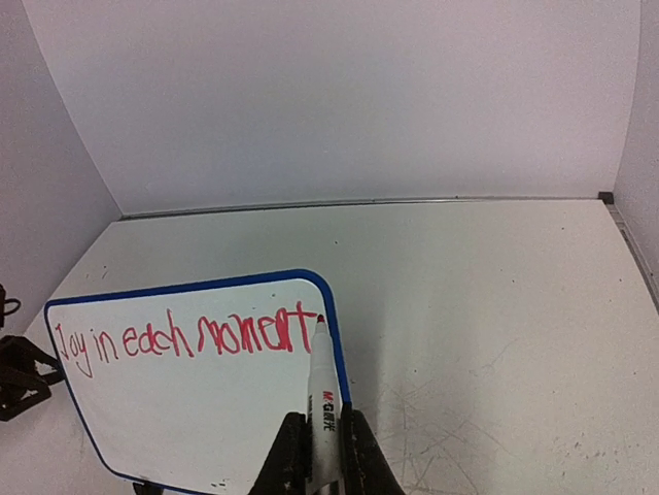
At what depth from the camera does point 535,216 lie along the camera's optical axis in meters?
0.500

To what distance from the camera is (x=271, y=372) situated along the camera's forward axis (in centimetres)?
24.4

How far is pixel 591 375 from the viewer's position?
296 mm

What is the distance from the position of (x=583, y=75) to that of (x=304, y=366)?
55.4 cm

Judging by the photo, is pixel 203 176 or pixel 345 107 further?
pixel 203 176

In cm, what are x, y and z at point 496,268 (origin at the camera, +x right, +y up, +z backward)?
(23.8, -2.6, -44.5)

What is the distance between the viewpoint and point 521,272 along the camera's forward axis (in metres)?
0.427

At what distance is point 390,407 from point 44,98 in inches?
37.12

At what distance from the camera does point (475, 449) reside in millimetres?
285

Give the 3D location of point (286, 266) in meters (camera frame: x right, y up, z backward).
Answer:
(-0.055, -0.026, -0.547)

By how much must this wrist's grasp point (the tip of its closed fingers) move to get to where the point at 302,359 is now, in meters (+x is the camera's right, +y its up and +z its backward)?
(-0.016, -0.025, -0.145)

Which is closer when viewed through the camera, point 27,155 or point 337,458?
point 337,458

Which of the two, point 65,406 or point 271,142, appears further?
point 271,142

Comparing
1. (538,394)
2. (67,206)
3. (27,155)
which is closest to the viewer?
(538,394)

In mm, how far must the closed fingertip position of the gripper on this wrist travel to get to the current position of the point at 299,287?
143

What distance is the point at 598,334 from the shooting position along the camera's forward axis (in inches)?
12.89

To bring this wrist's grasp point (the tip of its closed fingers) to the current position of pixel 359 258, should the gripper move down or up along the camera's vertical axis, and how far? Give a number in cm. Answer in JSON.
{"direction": "up", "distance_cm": 3.8}

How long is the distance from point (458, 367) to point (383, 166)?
1.232 feet

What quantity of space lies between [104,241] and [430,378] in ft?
2.606

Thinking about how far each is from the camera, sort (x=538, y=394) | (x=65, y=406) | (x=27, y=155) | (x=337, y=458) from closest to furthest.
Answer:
(x=337, y=458) → (x=538, y=394) → (x=65, y=406) → (x=27, y=155)

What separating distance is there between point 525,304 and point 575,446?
0.186m

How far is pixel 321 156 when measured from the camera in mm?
625

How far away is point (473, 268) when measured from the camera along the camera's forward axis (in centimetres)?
45.6

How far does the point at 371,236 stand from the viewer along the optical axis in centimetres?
55.5

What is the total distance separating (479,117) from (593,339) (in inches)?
14.38

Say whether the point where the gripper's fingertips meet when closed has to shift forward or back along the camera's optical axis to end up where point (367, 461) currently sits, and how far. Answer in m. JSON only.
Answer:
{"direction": "back", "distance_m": 0.022}

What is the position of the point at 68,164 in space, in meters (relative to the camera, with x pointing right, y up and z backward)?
(-0.629, 0.210, -0.709)
